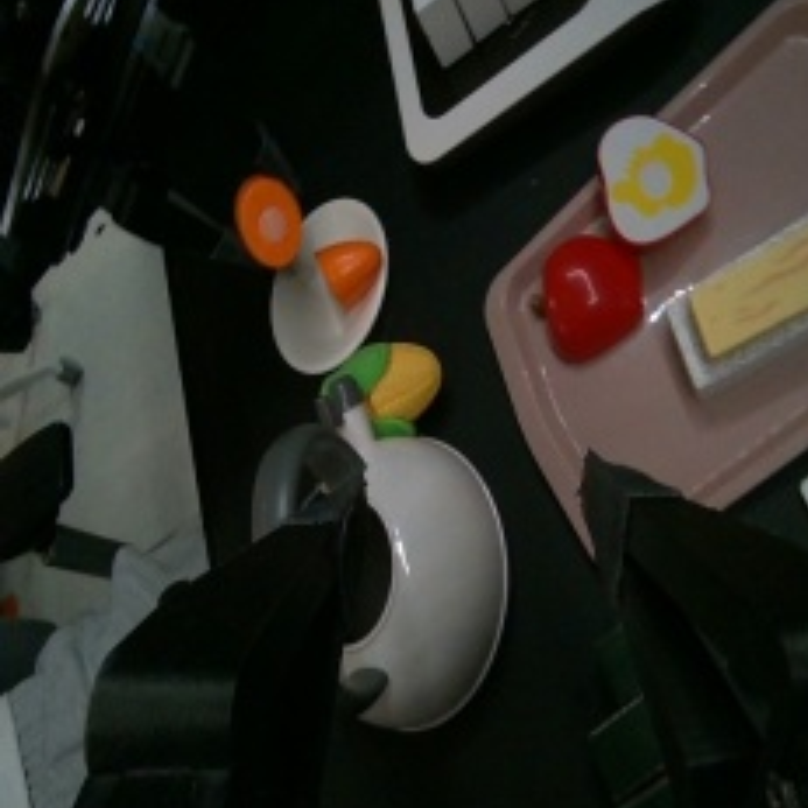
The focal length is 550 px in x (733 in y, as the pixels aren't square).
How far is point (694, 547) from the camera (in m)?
0.09
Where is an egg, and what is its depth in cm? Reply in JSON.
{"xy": [648, 173], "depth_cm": 27.7}
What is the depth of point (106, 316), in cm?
178.0
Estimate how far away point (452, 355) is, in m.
0.34
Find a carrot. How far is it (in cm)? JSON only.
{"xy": [344, 267], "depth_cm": 37.1}
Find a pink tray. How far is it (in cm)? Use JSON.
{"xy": [788, 400], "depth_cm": 25.0}
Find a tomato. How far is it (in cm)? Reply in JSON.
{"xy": [592, 295], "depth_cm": 28.2}
